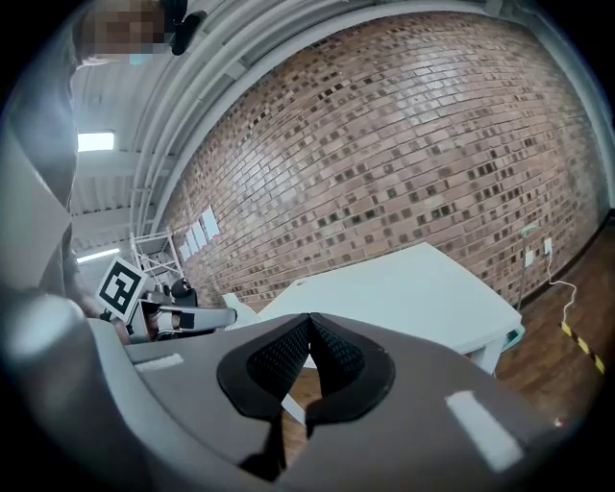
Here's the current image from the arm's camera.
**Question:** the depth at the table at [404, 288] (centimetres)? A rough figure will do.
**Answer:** 37 centimetres from the camera.

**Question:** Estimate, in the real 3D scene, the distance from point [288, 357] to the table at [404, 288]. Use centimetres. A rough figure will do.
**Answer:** About 42 centimetres apart.

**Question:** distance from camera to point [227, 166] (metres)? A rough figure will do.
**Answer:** About 1.05 metres from the camera.

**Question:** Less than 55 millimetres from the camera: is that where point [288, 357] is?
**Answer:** No.

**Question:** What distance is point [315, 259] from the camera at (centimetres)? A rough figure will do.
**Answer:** It's about 88 centimetres away.

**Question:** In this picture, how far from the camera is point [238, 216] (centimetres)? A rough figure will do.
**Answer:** Estimated at 108 centimetres.

